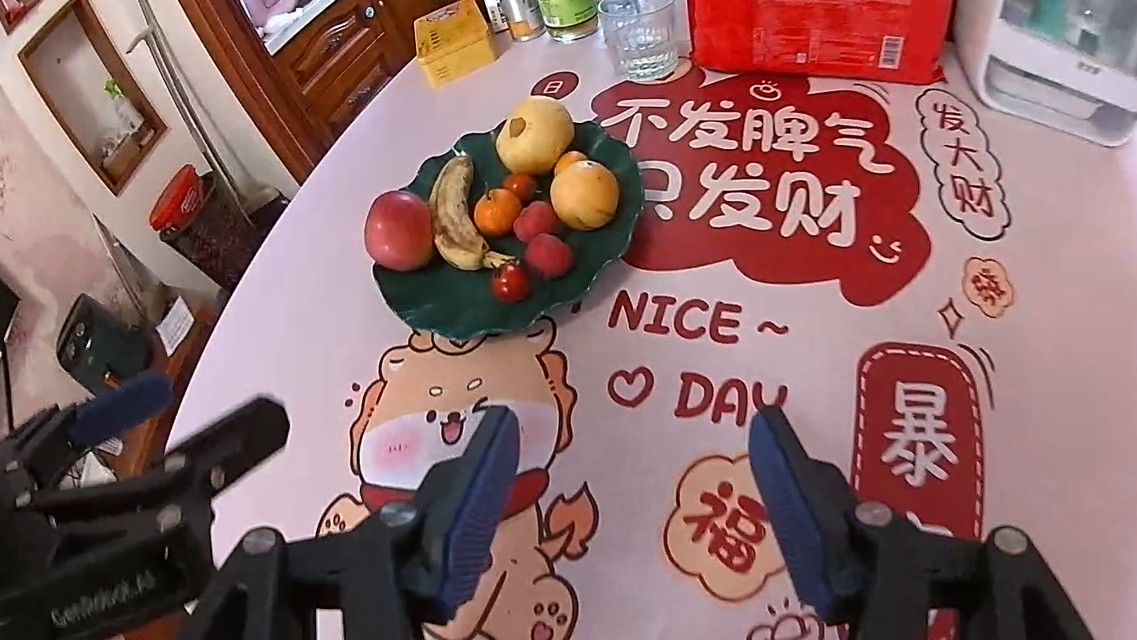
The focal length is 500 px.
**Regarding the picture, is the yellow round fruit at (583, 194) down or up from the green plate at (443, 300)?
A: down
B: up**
B

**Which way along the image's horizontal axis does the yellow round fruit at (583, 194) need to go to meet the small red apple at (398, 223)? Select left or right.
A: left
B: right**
A

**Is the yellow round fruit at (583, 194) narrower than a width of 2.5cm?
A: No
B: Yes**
A

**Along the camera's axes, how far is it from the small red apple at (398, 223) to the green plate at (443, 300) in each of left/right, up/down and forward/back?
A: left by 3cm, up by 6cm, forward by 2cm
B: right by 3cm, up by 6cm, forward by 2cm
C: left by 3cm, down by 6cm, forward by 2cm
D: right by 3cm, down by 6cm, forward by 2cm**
D

